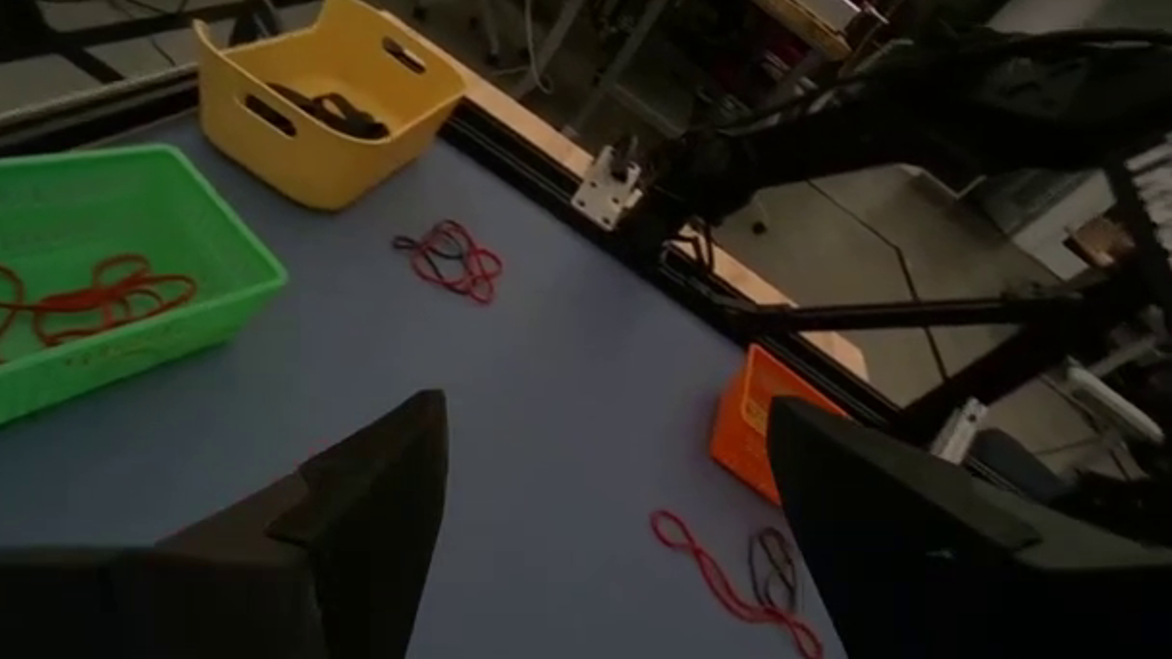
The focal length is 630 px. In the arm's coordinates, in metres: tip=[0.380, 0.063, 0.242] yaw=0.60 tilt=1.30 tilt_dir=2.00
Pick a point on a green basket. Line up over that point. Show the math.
Green basket: pixel (43, 214)
Going straight down, the gripper lands: below the image
Offset right in the image ≈ -0.200 m
Offset up in the image ≈ 0.208 m
Image right, in the arm's axes = (cos(yaw), sin(yaw)) = (cos(0.60), sin(0.60)) = (0.825, 0.565)
Image up, in the arm's axes = (-sin(yaw), cos(yaw)) = (-0.565, 0.825)
Move = offset right * image right + offset up * image up = -0.200 * (0.825, 0.565) + 0.208 * (-0.565, 0.825) = (-0.283, 0.059) m
Goal = tip + move = (0.380, 0.063) + (-0.283, 0.059) = (0.097, 0.122) m
Distance to move = sqrt((-0.283)^2 + 0.059^2) = 0.289 m
Lined up before the move (within 0.02 m)? 0.289 >= 0.02, so no
